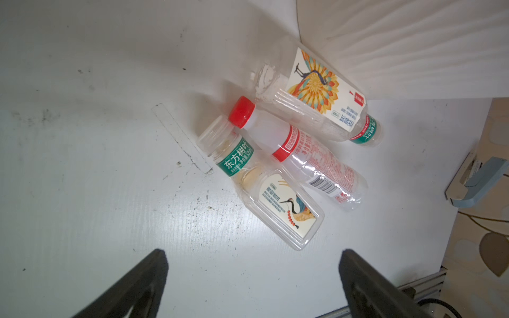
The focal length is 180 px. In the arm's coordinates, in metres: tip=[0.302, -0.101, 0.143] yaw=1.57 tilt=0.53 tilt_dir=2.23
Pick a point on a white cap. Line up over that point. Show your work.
White cap: at (216, 133)
Going straight down, the gripper lands at: (205, 188)
Error right in the picture ≈ 0.006 m
Error up in the picture ≈ 0.062 m
Picture right, in the arm's axes = (cos(yaw), sin(yaw)) = (cos(1.57), sin(1.57)) = (0.001, 1.000)
Picture up, in the arm's axes = (-sin(yaw), cos(yaw)) = (-1.000, 0.001)
Move = error right · picture right + error up · picture up = 0.006 · (0.001, 1.000) + 0.062 · (-1.000, 0.001) = (-0.062, 0.006) m
Target = tip + move = (0.302, -0.101) + (-0.062, 0.006) = (0.240, -0.095) m
Distance to move = √((-0.062)² + 0.006²) = 0.062 m
Lined up to begin with (within 0.02 m)? 0.062 ≥ 0.02, so no
